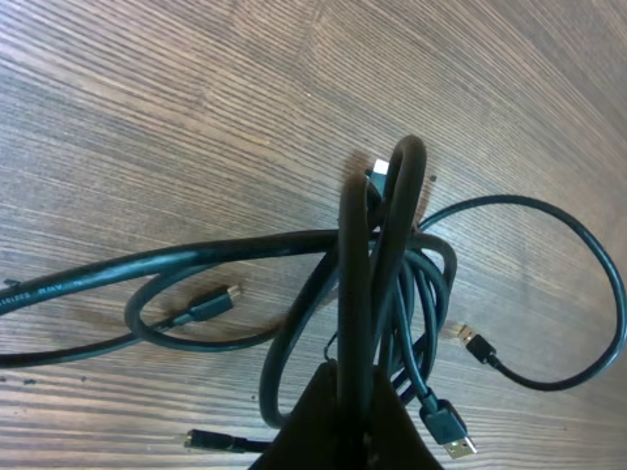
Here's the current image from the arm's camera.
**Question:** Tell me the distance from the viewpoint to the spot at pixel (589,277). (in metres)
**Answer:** 0.382 m.

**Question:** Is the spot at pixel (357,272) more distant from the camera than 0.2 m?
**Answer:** No.

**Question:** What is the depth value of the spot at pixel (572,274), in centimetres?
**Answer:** 36.8 cm.

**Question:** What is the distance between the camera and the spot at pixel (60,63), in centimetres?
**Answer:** 17.9 cm.

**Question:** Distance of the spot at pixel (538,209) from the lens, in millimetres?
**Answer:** 324 mm.

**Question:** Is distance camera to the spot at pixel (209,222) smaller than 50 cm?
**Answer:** Yes.

